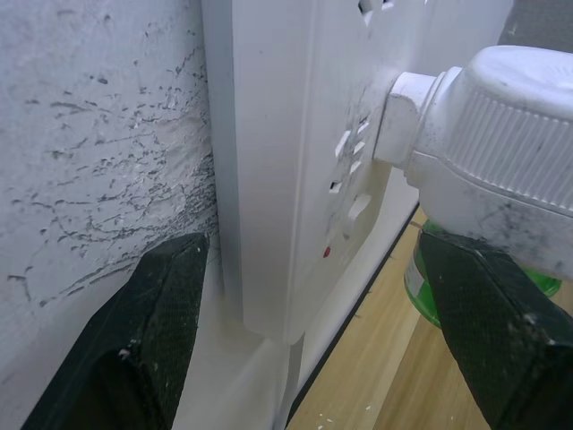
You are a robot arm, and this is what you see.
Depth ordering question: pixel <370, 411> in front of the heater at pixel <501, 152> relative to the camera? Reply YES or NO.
NO
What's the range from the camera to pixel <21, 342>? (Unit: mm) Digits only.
71
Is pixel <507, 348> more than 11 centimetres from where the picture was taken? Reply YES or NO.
NO
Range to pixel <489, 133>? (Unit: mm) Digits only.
79
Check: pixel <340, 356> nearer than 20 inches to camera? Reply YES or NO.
YES
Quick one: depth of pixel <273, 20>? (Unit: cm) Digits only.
6.3
